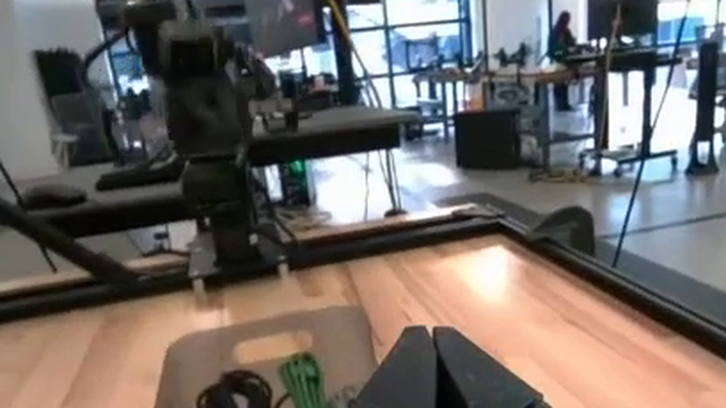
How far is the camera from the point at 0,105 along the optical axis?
5.479m

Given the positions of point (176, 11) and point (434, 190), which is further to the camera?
point (434, 190)

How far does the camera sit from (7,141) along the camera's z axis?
5534 millimetres

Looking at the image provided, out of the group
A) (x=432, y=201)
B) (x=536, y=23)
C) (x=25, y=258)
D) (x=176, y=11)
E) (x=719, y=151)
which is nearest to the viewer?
(x=176, y=11)

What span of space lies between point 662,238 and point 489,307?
3.088 m

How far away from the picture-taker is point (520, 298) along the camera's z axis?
0.600 m

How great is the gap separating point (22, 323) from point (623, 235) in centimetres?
325.9

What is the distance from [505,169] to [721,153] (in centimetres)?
191.3

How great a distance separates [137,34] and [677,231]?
3474mm

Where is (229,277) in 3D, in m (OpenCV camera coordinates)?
(-0.170, 0.096, 0.739)

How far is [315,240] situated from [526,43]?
18.154 feet

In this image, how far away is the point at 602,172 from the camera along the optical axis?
4.948m

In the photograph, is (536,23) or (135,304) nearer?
(135,304)

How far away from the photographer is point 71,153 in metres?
5.144

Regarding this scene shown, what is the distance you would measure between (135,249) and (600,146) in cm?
474.2

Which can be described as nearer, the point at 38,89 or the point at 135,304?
the point at 135,304

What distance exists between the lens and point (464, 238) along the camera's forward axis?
0.817 meters

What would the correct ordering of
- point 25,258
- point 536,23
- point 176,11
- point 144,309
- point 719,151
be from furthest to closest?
1. point 536,23
2. point 719,151
3. point 25,258
4. point 144,309
5. point 176,11

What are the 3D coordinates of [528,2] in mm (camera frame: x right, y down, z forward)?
(1626, -1963, 5769)

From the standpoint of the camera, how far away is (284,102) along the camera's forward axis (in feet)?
1.989

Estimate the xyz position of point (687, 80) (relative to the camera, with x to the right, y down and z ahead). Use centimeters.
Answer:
(296.8, -111.9, 525.4)

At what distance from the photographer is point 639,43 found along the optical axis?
4828 millimetres

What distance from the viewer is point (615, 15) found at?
4.636 meters
